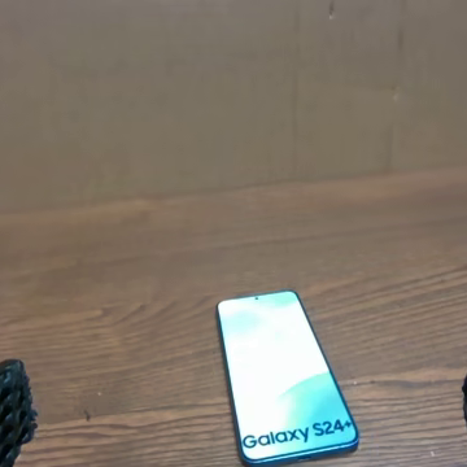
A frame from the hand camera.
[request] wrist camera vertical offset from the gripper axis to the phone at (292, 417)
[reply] Down by 15.6 centimeters
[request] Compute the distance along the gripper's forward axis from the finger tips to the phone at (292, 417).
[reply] ~12.4 centimeters
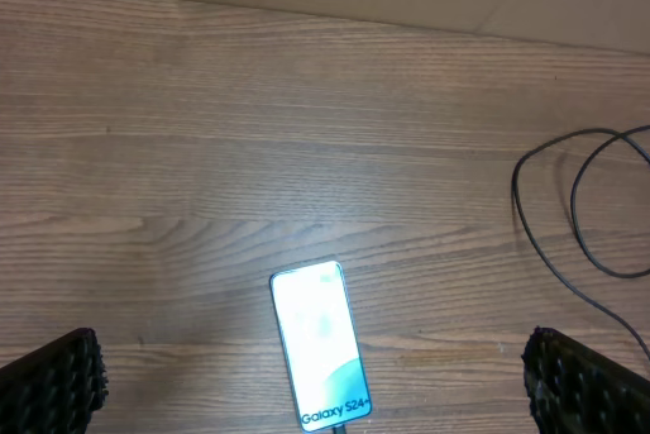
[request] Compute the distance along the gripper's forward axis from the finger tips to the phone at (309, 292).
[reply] ~27.2 centimeters
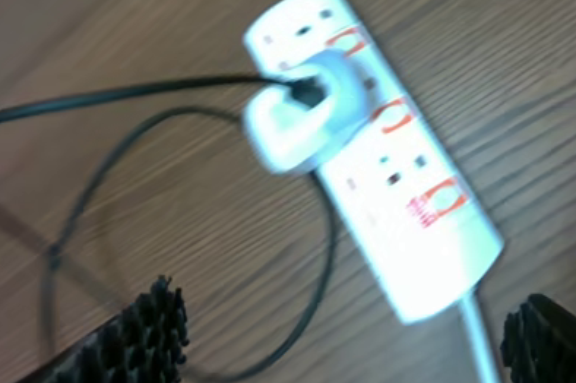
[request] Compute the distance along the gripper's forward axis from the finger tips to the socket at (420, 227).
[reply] ~14.5 centimeters
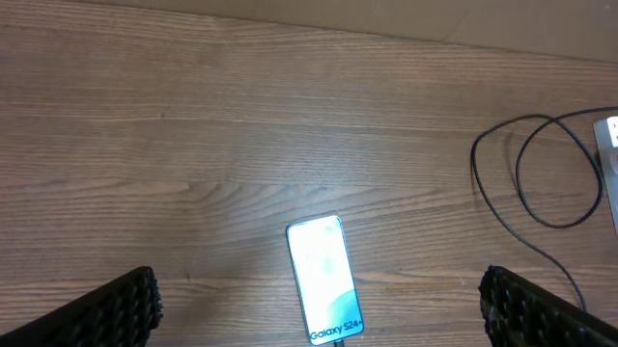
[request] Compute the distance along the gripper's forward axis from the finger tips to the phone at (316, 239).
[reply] ~27.2 centimeters
